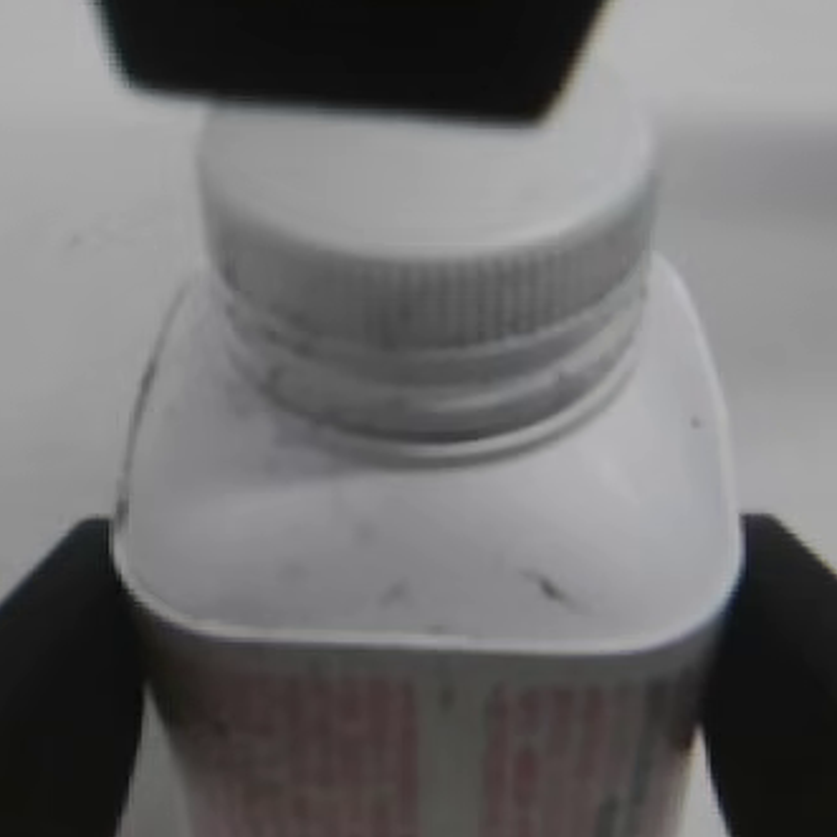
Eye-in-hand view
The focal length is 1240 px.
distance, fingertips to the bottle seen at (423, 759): 2.0 centimeters.
